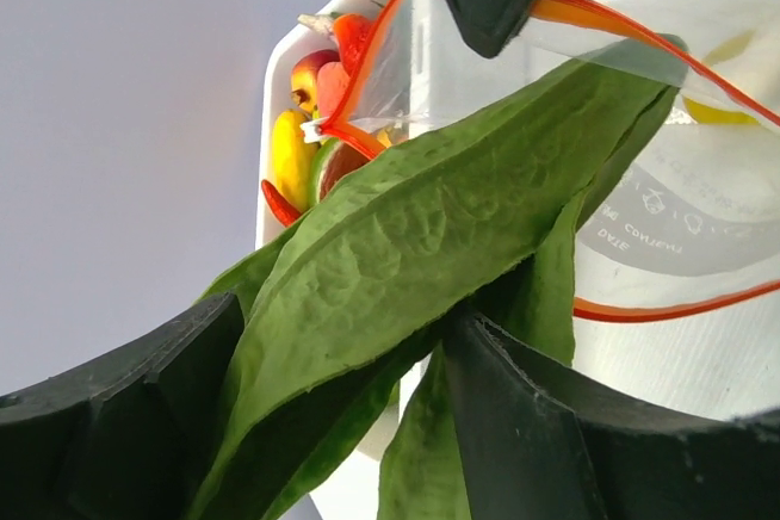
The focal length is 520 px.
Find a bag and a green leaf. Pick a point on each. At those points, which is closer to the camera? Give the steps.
Bag: at (722, 224), depth ~ 32.5 cm
Green leaf: at (431, 221), depth ~ 12.4 cm
Compare the depths: 12.4 < 32.5
Closer: green leaf
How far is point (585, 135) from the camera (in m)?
0.146
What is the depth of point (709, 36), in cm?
33.9
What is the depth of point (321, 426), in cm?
12.5
